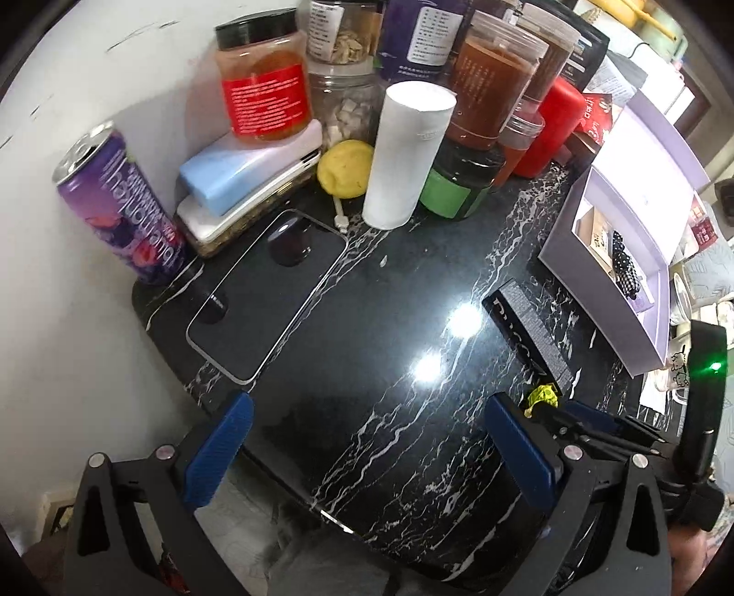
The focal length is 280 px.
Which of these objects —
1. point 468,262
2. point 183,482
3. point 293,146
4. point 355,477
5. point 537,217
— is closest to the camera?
point 183,482

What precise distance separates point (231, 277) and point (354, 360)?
0.391ft

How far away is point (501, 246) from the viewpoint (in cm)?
26.3

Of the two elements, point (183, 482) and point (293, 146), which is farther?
point (293, 146)

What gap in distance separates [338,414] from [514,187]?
0.336m

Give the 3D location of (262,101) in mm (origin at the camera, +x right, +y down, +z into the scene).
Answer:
(-71, -143, 144)

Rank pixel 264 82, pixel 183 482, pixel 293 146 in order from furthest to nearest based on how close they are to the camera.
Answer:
pixel 293 146 → pixel 264 82 → pixel 183 482

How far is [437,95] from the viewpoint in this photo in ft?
0.454

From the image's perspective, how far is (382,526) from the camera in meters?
0.164

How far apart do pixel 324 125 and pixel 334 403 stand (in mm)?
238

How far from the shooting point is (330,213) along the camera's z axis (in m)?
0.243

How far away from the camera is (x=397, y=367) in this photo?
0.207 metres

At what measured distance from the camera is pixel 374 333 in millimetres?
214

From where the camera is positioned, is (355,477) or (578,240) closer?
(355,477)

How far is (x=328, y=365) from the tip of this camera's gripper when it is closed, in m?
0.076

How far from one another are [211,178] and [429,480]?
27.9cm

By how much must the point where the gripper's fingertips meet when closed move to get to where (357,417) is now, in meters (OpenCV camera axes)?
(-0.005, 0.042, 0.061)

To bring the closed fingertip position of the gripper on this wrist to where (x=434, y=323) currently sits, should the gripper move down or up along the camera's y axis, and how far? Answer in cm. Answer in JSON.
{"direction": "up", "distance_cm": 2.3}

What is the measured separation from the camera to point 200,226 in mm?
195

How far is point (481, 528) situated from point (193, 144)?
405mm

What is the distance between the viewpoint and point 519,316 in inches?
8.51

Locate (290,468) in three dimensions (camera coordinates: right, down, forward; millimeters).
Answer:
(-53, 113, 172)

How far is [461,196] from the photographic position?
0.227m

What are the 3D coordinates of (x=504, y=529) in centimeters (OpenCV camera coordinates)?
(12.1, 19.2, 16.7)

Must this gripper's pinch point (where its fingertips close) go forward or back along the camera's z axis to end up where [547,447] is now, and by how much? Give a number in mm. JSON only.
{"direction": "back", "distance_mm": 64}

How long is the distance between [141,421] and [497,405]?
531 mm
